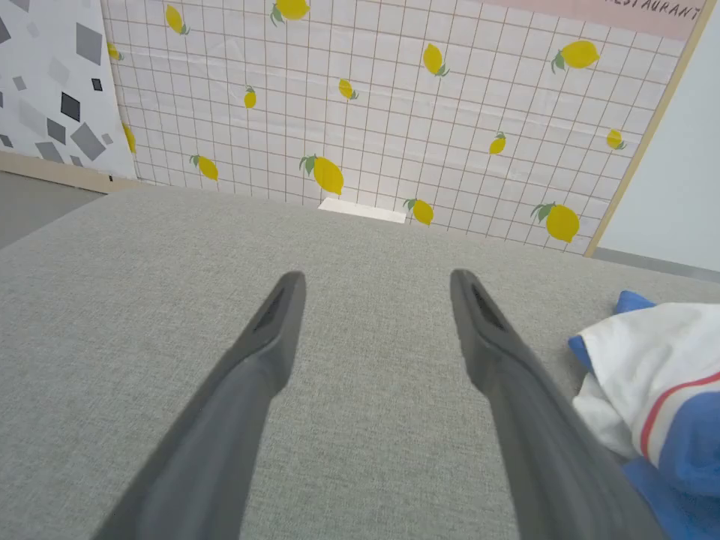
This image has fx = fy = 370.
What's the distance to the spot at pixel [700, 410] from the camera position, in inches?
Somewhere near 6.5 inches.

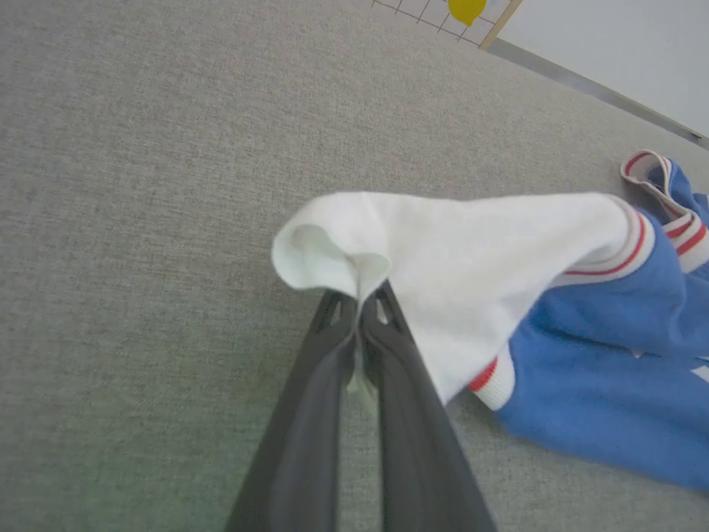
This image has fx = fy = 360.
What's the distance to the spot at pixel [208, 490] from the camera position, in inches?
Somewhere near 4.0 inches.

